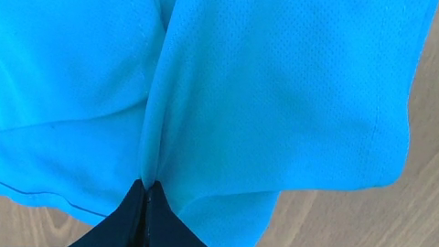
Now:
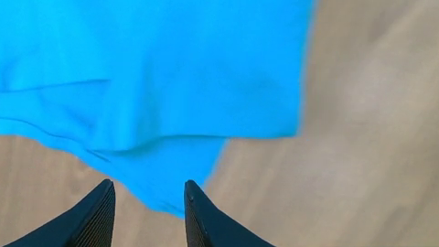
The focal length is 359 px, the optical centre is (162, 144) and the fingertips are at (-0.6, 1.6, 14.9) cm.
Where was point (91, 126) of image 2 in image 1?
[80, 176]
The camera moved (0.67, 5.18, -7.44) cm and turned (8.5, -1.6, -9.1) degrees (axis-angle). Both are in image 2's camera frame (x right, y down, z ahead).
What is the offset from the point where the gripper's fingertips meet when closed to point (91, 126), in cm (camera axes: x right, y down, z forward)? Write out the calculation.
Same point in image 1: (80, 176)
Lens distortion: small
Without the rotation = (80, 176) rotated by (-8.5, 1.6, 9.1) degrees = (80, 217)
Disparity in y = 217 - 126 = 91 px
Pixels from centre = 217 - 144 = 73 px
Depth = (focal length * move down - pixels from centre * move ahead) / disparity = (359 * 5.18 - 73 * (-7.44)) / 91 = (1859.62 - (-543.12)) / 91 = 2402.74 / 91 = 26.4 cm
Right of the camera = (x - centre x) * depth / focal length = (91 - 162) * 26.4 / 359 = -5.2 cm
Down from the camera = (y - centre y) * depth / focal length = (126 - 144) * 26.4 / 359 = -1.3 cm
From the fingertips = (right, down, depth) - fingertips = (-5.2, -1.3, 26.4) - (-0.6, 1.6, 14.9) = (-4.6, -2.9, 11.5) cm
If I closed now, would that point be between the fingertips? no
